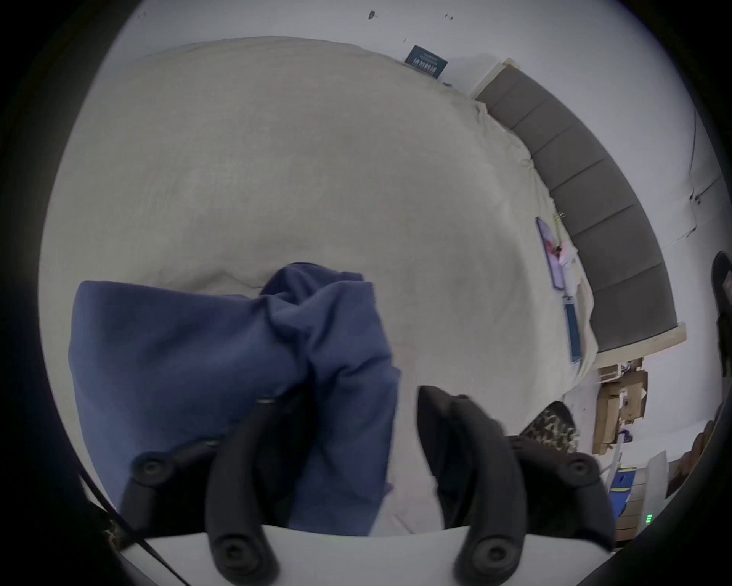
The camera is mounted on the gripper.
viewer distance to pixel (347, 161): 196 mm
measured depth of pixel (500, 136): 486 mm
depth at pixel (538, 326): 273 mm
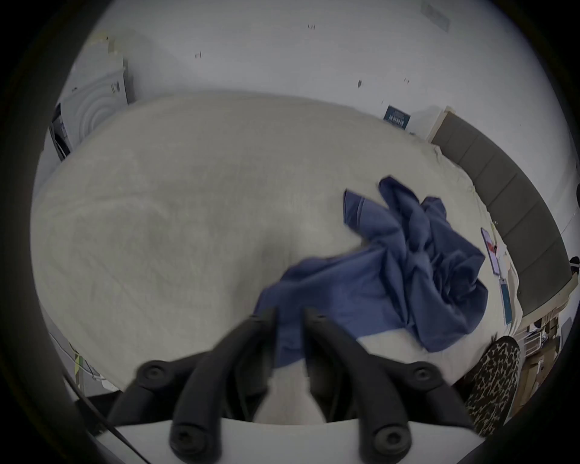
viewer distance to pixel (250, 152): 295 mm
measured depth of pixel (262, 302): 158 mm
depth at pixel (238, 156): 283 mm
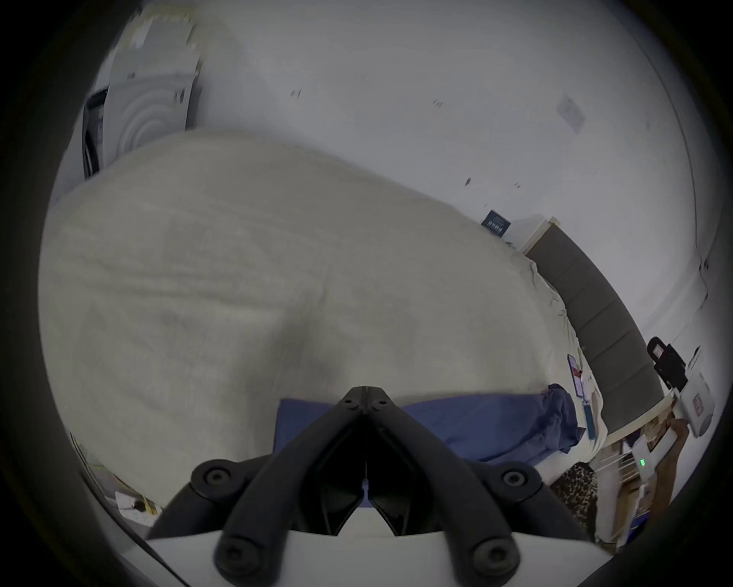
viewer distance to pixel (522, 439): 241 mm
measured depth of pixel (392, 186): 853 mm
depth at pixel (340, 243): 409 mm
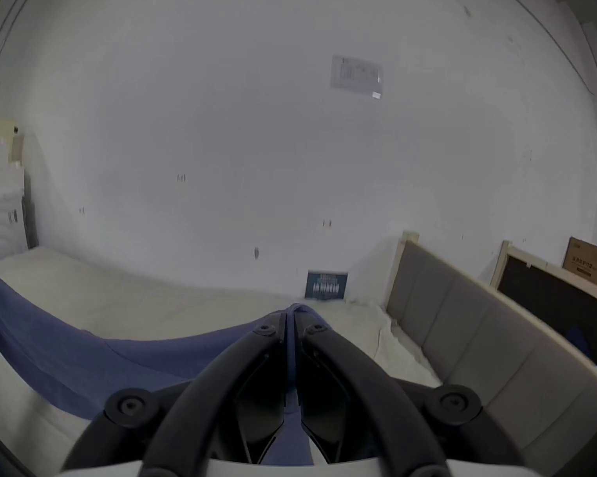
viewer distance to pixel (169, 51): 624 mm
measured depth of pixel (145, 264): 887 mm
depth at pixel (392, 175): 845 mm
